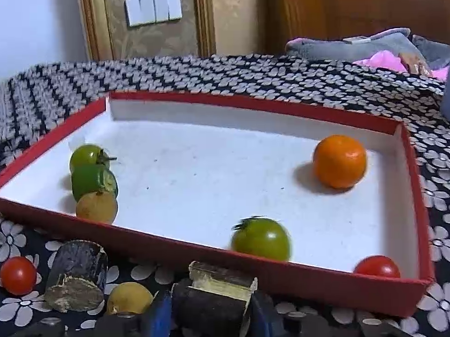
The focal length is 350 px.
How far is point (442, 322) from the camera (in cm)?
15.6
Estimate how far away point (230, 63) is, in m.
0.57
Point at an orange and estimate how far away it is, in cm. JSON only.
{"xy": [340, 161], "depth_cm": 23.5}
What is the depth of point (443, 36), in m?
1.36
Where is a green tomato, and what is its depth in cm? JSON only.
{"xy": [261, 239], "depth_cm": 17.8}
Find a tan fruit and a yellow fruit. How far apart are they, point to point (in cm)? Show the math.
Tan fruit: pixel (97, 207), depth ≈ 22.4 cm
Yellow fruit: pixel (130, 298), depth ≈ 16.8 cm
Offset in the image plane ≈ 6.0 cm
Depth offset = 22.4 − 16.8 = 5.6 cm
Total distance = √(offset in the image plane² + depth offset²) = √(6.0² + 5.6²) = 8.2 cm
